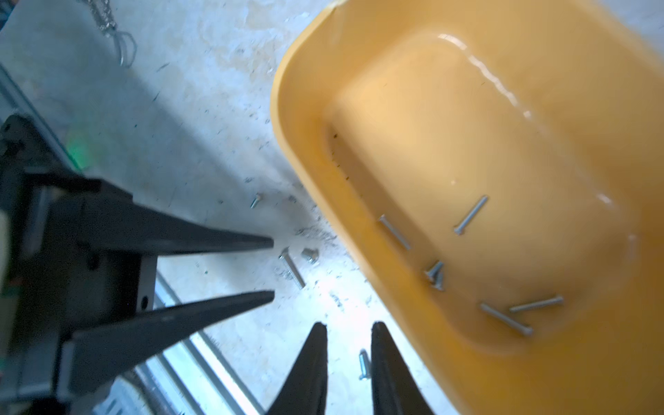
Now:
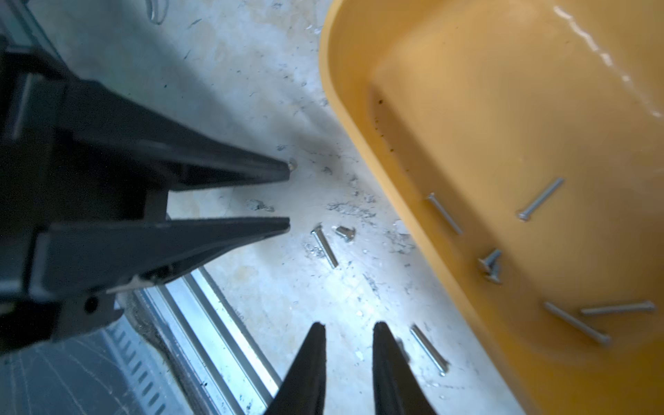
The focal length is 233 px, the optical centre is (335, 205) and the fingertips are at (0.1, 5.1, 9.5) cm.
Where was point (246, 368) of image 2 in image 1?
[223, 393]
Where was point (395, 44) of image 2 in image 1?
[344, 86]
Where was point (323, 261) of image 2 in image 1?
[291, 283]
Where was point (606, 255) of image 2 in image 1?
[525, 260]
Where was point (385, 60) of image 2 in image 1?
[337, 99]
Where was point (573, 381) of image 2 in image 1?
[504, 371]
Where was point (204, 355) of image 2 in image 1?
[181, 385]
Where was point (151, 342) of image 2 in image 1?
[126, 378]
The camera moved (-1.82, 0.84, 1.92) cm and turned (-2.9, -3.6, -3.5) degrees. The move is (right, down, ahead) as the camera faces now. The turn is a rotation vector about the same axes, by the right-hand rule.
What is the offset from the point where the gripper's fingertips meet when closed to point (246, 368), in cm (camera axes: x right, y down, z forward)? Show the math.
In image 1: (223, 393)
Lens distortion: small
Corrected for the turn = (223, 393) rotated by (2.9, 3.6, 3.5) degrees = (234, 363)
Shift in x = 234 - 246 = -12 px
Pixels from centre = 234 - 335 = -101 px
Depth = (focal length × move right - pixels from centre × move ahead) / shift = (233 × (-1.82) - (-101) × 1.92) / (-12) = (-424.06 - (-193.92)) / (-12) = -230.14 / (-12) = 19.2 cm
Right of the camera ≈ -7.4 cm
Down from the camera ≈ 12.6 cm
From the fingertips = (right, down, depth) - fingertips = (-7.4, 12.6, 19.2) - (0.1, 5.1, 9.5) = (-7.5, 7.5, 9.7) cm
Would closing now pinch that exact spot? no
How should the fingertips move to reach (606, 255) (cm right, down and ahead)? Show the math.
In image 1: (525, 260)
Lens distortion: small
Corrected for the turn = (525, 260) rotated by (2.9, 3.6, 3.5) degrees = (545, 263)
Shift in x = 545 - 606 = -61 px
Pixels from centre = 545 - 335 = 210 px
Depth = (focal length × move right - pixels from centre × move ahead) / shift = (233 × (-1.82) - 210 × 1.92) / (-61) = (-424.06 - 403.2) / (-61) = -827.26 / (-61) = 13.6 cm
Right of the camera = (x - centre x) × depth / focal length = (606 - 335) × 13.6 / 233 = 15.8 cm
Down from the camera = (y - centre y) × depth / focal length = (255 - 205) × 13.6 / 233 = 2.9 cm
From the fingertips = (right, down, depth) - fingertips = (15.8, 2.9, 13.6) - (0.1, 5.1, 9.5) = (15.7, -2.2, 4.1) cm
Would closing now pinch that exact spot? no
